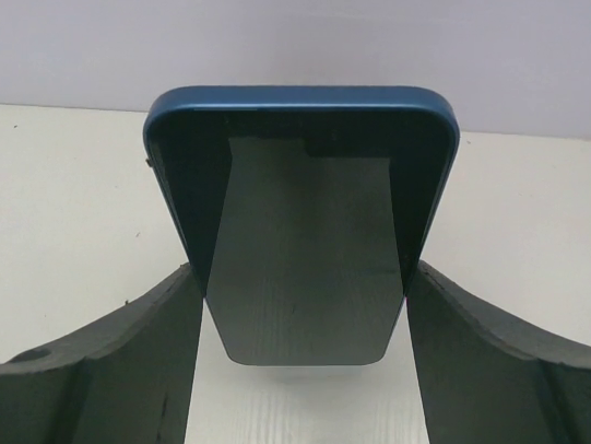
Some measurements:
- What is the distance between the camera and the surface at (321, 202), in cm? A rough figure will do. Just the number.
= 11
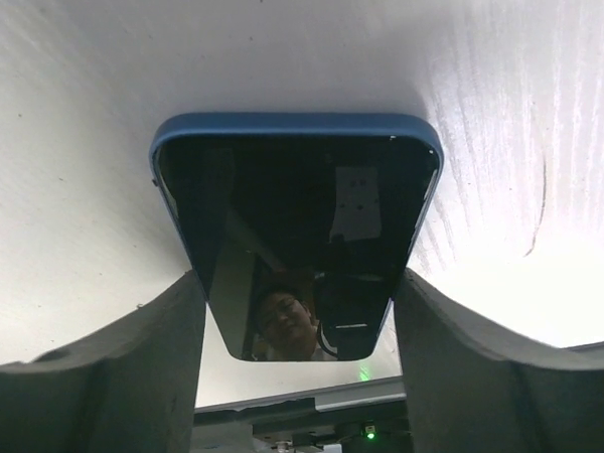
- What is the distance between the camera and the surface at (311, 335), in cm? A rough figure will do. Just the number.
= 17
